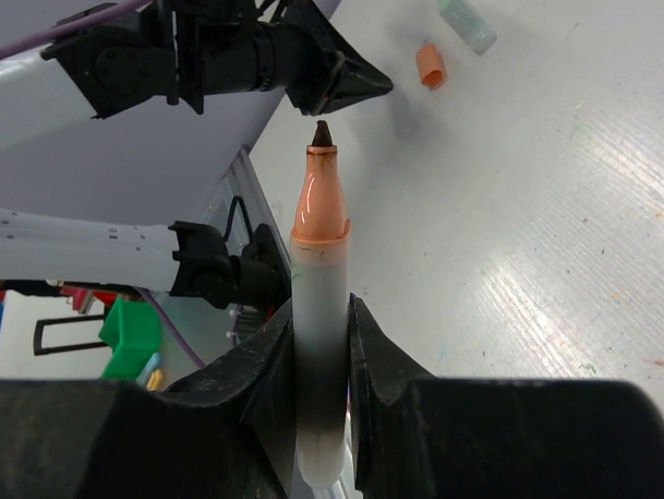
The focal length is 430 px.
Estimate the distance from the camera to the point at x=539, y=233. Report lengths in mm. Digits only.
=> 328
How far does the camera sit from the point at x=330, y=283? Report lengths in mm. Digits only.
=> 106
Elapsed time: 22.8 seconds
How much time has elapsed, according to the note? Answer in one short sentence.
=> The elapsed time is 22.8 seconds.
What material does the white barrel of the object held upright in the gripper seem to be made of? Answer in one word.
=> Plastic
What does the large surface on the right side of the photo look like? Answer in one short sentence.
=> It is a pale, shiny tabletop with small coloured marks on it.
The point at x=522, y=310 from the pale pen seen at x=320, y=281, distance? Report lengths in mm. Digits only.
=> 269
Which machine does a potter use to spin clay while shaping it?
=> A potter's wheel
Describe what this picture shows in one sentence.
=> A black gripper holds an uncapped white and orange marker upright, with a small orange cap lying on a light tabletop and robot arms visible on the left.
What distance is the pale pen seen at x=320, y=281 from the camera at? Report lengths in mm. Digits only.
=> 105
